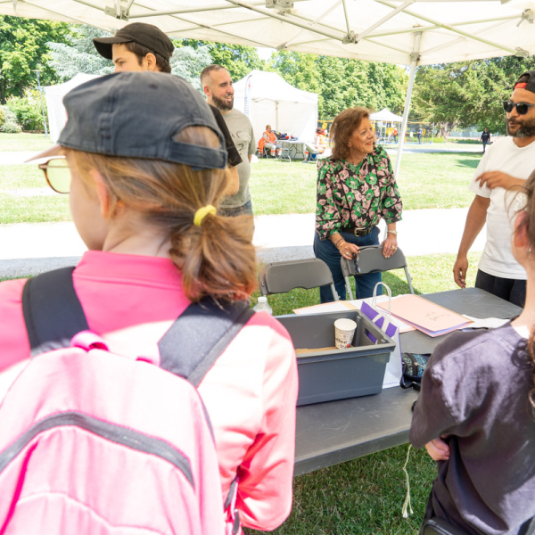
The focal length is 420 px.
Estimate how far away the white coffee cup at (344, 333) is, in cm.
186.6
